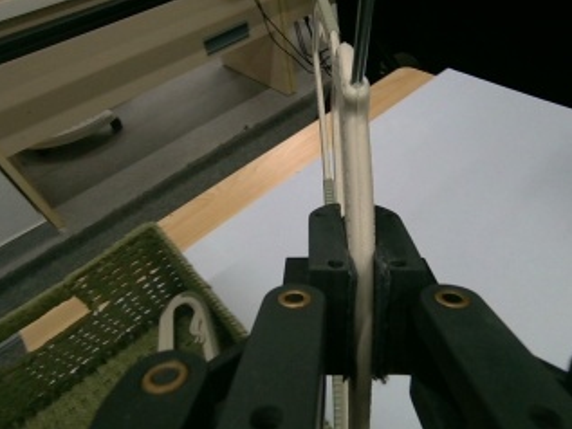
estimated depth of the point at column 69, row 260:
136 cm
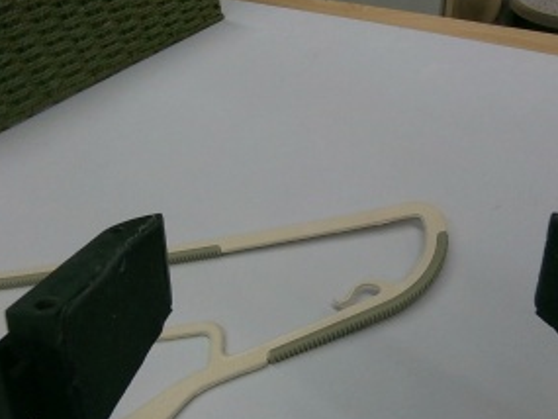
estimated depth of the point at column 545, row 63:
36 cm
